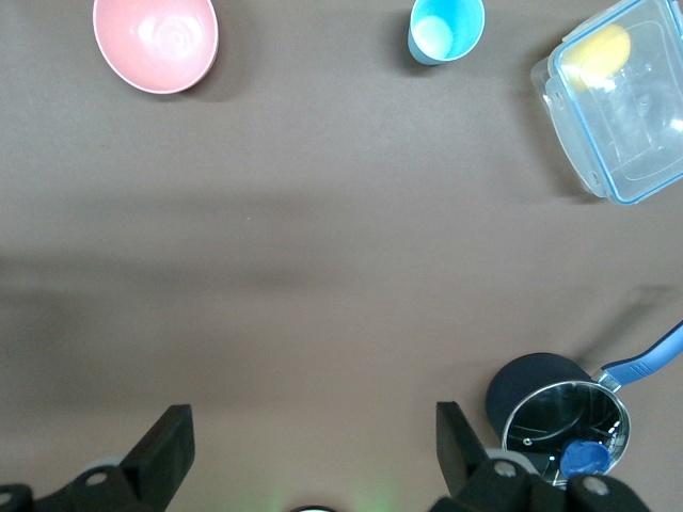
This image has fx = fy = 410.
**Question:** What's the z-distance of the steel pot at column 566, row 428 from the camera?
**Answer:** 0.620 meters, roughly.

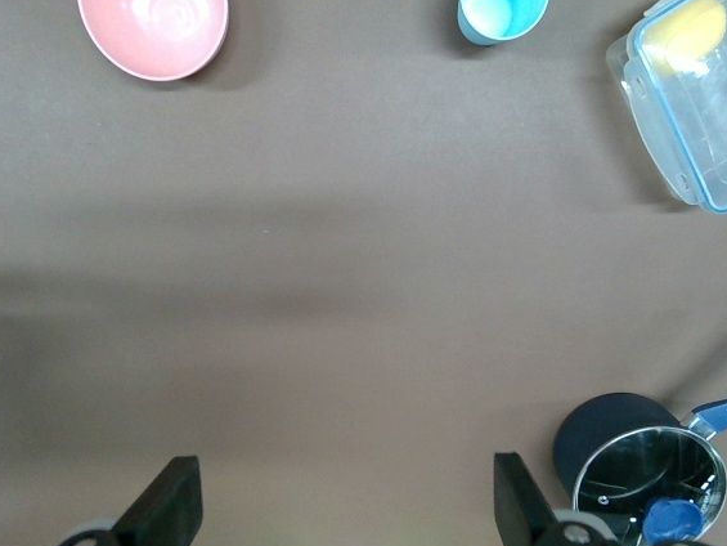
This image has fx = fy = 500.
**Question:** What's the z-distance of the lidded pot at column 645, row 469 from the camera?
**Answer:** 0.599 meters, roughly.

